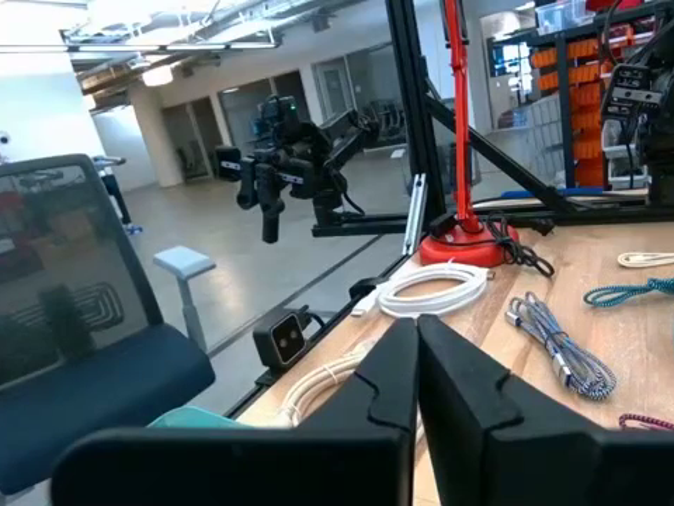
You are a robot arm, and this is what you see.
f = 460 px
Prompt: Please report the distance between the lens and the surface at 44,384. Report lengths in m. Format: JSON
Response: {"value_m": 1.3}

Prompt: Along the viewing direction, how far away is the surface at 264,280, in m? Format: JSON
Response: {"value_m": 3.4}

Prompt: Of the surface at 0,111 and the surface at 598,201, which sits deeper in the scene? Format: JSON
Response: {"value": "surface at 0,111"}

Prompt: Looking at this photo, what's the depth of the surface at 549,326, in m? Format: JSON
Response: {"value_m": 0.4}

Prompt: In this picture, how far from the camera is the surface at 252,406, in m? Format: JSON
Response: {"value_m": 0.4}

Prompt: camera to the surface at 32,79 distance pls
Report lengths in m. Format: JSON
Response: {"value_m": 4.8}

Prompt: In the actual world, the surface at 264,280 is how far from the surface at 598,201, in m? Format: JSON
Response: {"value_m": 2.9}

